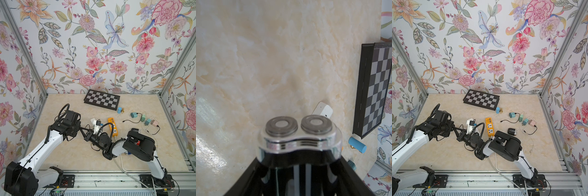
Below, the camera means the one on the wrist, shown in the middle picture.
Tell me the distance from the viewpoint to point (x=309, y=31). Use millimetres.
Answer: 227 millimetres
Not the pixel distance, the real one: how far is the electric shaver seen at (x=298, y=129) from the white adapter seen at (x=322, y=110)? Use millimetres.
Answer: 218 millimetres
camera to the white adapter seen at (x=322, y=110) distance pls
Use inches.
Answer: 10.7 inches
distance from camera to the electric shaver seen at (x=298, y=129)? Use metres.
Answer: 0.066 metres
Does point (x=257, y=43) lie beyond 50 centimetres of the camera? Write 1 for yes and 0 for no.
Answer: 0
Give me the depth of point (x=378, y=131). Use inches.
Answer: 24.8 inches
